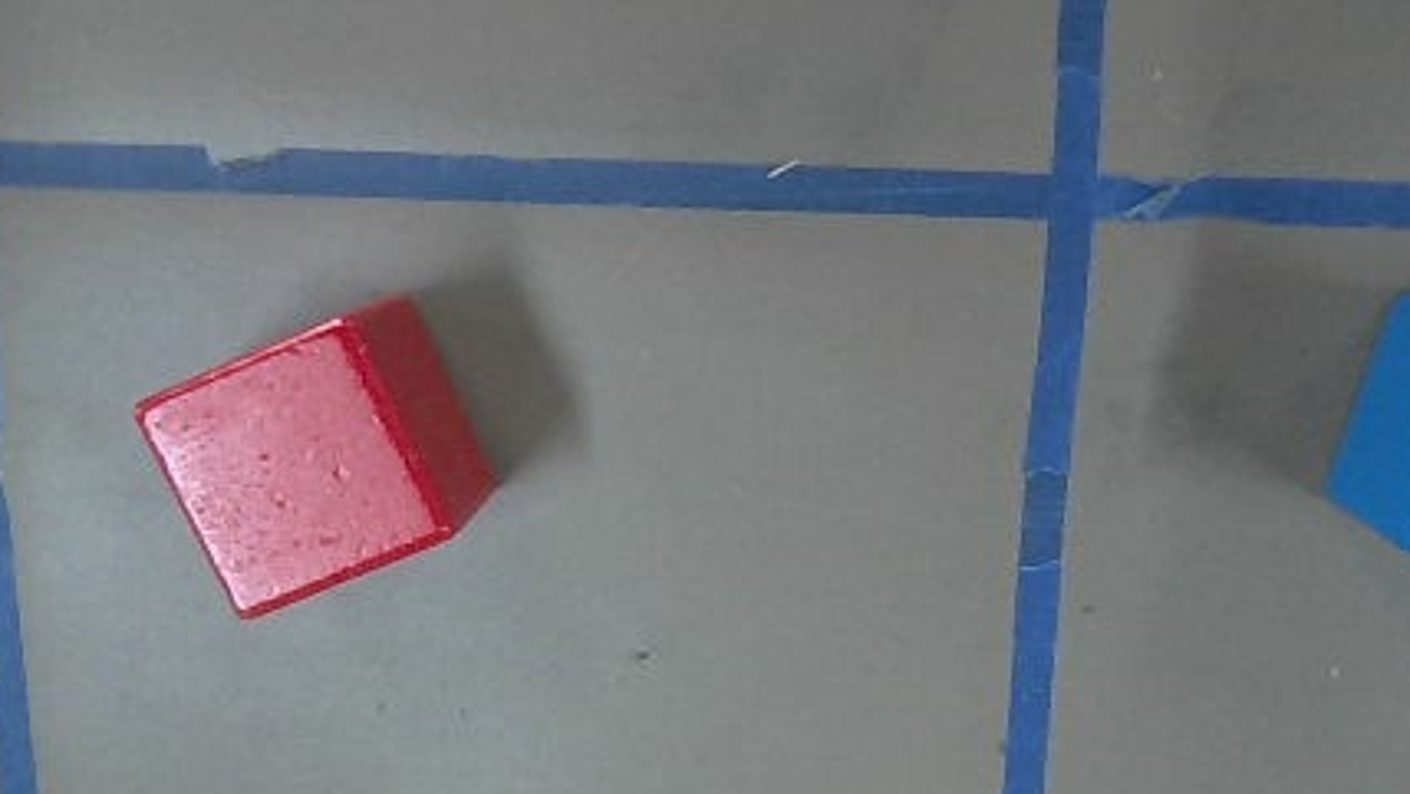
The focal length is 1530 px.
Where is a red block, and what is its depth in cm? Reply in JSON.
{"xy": [317, 459], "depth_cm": 30.4}
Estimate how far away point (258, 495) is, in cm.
30.6
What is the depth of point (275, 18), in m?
0.327
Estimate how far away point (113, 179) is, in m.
0.336
